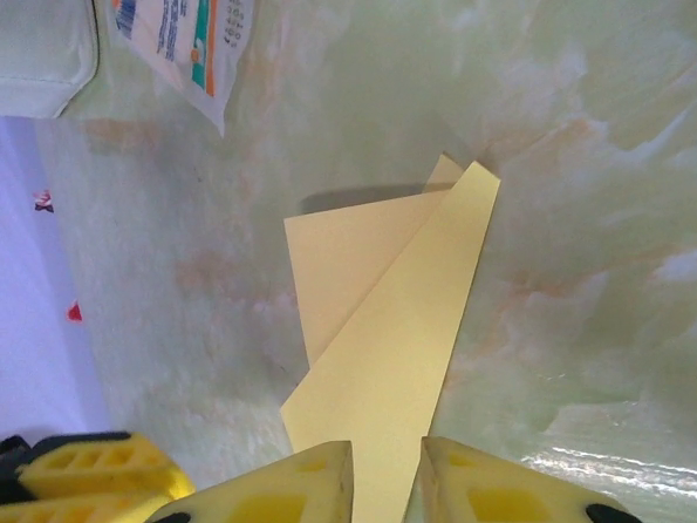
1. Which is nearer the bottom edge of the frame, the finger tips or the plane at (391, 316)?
The finger tips
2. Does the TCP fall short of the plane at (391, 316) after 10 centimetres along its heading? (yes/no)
No
